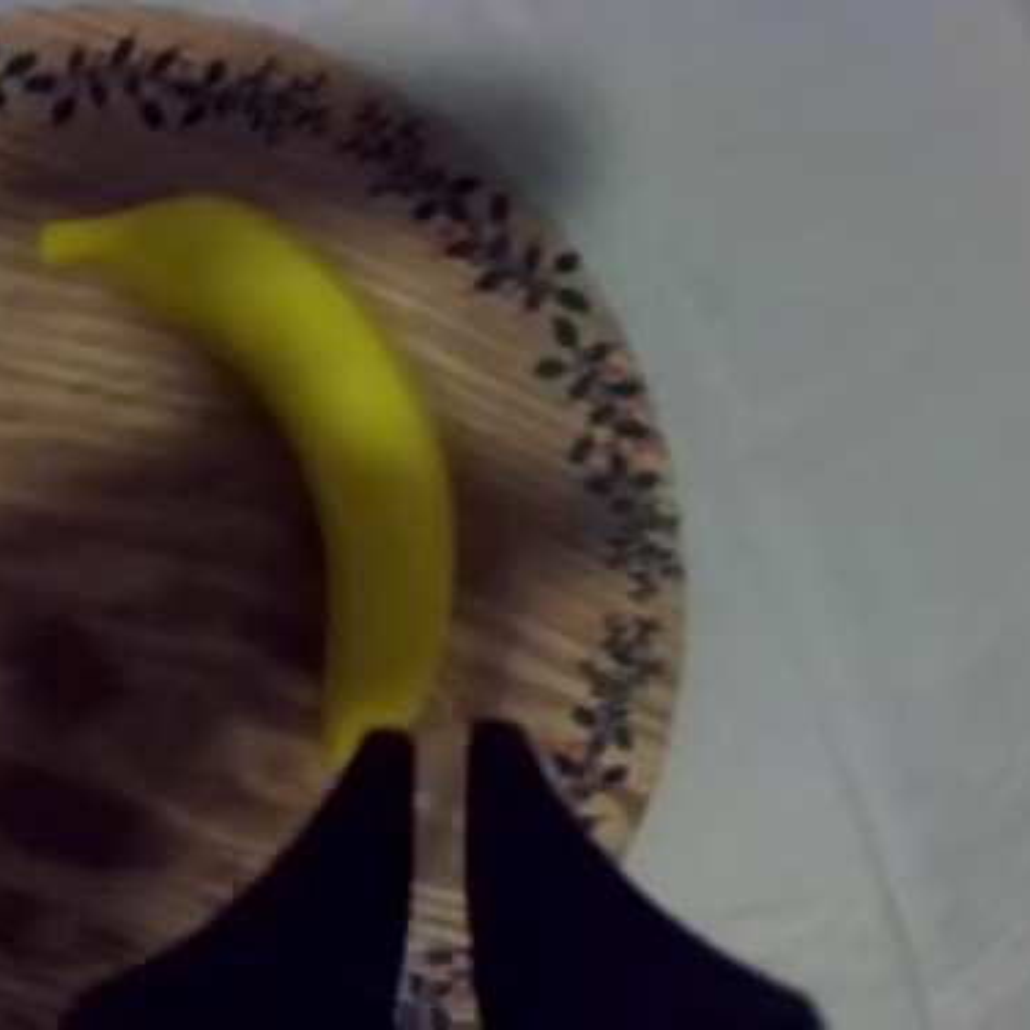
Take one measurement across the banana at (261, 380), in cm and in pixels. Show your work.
Physical span ≈ 12.6 cm
Edges: (161, 203), (435, 684)
Span in the image = √((435 - 161)² + (684 - 203)²) = 554 px
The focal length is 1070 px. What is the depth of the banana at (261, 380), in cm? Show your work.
Distance = focal length × physical span / span in the image = 1070 × 12.6 / 554 = 24.3 cm
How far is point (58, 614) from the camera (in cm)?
24.3
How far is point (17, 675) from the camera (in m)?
0.240
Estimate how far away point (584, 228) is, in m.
0.274
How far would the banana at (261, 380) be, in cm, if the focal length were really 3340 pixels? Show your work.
Distance = focal length × physical span / span in the image = 3340 × 12.6 / 554 = 76.0 cm
